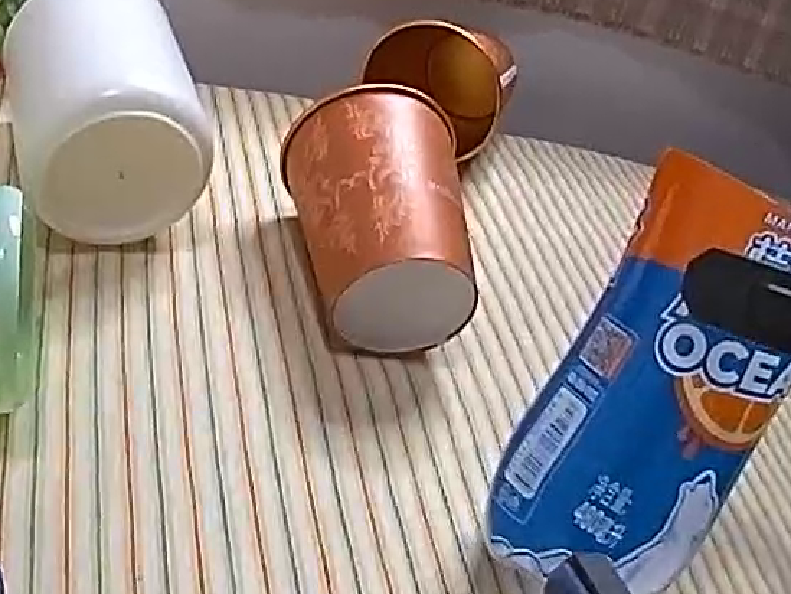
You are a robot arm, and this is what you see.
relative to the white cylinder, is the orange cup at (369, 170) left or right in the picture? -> right
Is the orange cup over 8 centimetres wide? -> no
